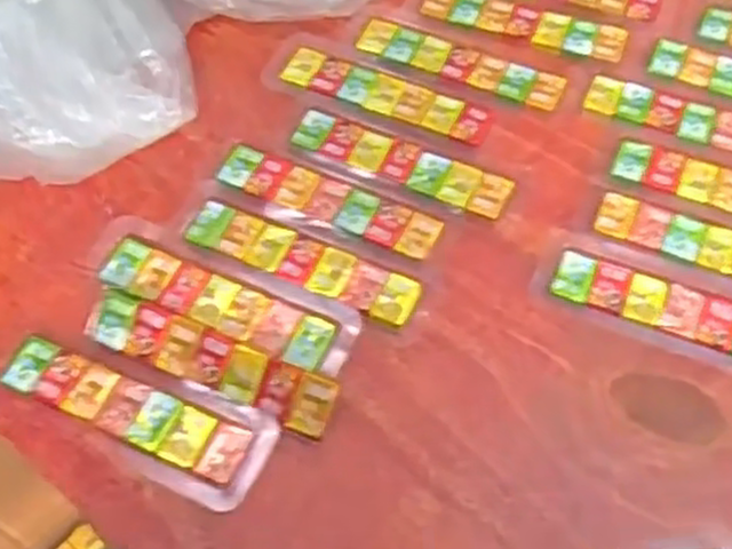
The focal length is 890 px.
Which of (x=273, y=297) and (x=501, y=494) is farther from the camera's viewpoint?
(x=273, y=297)

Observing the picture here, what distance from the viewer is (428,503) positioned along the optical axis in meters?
0.384

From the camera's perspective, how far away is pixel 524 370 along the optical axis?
413mm

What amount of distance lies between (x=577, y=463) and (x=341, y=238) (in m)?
0.155

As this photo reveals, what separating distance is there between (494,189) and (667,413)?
0.457ft

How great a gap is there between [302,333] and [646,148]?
206 millimetres

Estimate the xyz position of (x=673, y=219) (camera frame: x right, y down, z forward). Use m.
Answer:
(0.154, -0.028, 0.446)

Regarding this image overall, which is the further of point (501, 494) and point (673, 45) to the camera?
point (673, 45)

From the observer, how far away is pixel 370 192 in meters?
0.459

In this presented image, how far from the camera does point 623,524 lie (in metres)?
0.372

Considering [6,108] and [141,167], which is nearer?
[6,108]

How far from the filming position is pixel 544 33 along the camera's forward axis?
0.512m

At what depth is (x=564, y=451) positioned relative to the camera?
1.290 feet

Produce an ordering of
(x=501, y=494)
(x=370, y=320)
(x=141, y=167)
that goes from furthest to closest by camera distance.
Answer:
(x=141, y=167) > (x=370, y=320) > (x=501, y=494)

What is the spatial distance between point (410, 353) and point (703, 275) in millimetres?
147

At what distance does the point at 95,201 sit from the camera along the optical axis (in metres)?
0.473

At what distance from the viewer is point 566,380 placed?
1.343ft

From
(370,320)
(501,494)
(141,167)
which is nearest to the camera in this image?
(501,494)

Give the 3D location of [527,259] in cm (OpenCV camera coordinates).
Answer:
(7.9, -0.8, 43.7)

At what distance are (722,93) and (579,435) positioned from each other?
21.7 cm

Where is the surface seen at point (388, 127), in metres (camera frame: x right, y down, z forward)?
(0.012, -0.079, 0.480)

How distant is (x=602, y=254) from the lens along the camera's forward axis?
43.4 centimetres
